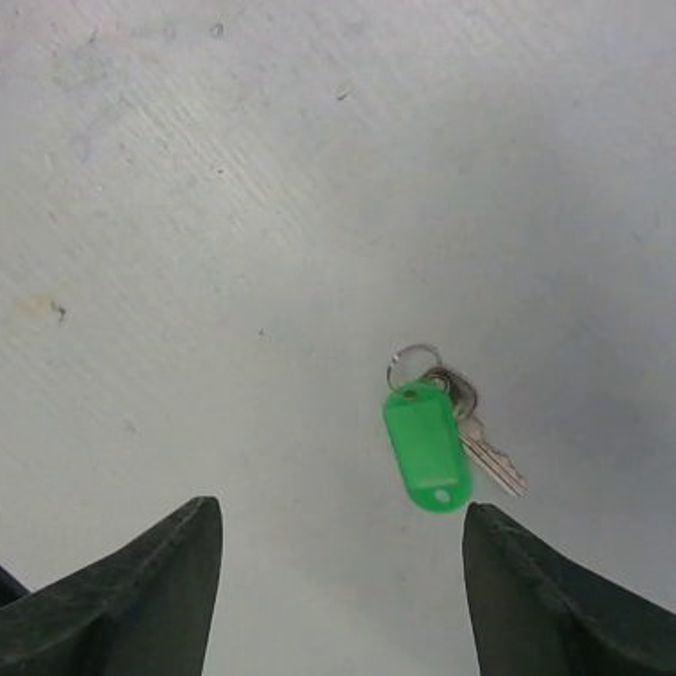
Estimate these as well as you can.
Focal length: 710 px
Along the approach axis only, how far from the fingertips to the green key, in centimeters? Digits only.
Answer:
6.5
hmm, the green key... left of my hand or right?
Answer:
right
